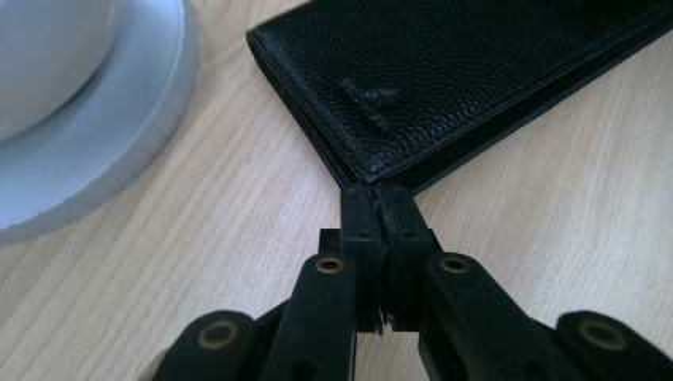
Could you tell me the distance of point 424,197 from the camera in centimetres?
14.1

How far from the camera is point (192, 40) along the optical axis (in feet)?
0.50

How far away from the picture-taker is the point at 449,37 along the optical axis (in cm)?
12.3

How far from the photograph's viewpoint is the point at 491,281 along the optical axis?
2.64 inches

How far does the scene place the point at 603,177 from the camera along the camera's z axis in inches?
5.66

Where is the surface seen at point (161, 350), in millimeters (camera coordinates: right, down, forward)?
(-64, 58, 126)

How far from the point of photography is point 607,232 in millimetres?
138

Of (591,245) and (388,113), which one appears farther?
(591,245)

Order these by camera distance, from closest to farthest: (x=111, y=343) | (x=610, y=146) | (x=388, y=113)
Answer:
1. (x=388, y=113)
2. (x=111, y=343)
3. (x=610, y=146)

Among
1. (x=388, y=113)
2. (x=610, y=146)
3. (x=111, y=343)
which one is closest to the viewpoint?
(x=388, y=113)

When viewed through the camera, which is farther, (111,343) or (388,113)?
(111,343)

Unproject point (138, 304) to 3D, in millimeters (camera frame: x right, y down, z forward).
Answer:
(-75, 43, 129)

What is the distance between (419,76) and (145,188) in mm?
116

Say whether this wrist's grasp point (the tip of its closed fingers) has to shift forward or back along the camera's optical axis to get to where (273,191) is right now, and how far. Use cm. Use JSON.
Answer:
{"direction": "forward", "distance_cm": 2.8}

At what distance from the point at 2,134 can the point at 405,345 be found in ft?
0.48

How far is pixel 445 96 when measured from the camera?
116 millimetres

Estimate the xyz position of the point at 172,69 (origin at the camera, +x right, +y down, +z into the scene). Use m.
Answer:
(-0.068, -0.050, 0.141)

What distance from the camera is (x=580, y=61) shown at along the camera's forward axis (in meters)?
0.13

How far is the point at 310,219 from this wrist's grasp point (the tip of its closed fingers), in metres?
0.03

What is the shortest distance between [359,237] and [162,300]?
0.09 meters

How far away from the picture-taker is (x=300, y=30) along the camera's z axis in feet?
0.46

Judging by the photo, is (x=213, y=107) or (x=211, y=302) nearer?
(x=211, y=302)

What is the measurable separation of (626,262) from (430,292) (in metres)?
0.12

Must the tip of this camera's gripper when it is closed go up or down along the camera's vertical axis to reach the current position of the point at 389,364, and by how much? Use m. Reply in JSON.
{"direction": "down", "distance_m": 0.056}

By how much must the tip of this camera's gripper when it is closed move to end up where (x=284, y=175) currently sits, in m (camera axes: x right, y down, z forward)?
(-0.031, -0.014, 0.030)

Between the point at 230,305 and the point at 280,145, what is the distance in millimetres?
67

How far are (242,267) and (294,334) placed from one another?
83 mm
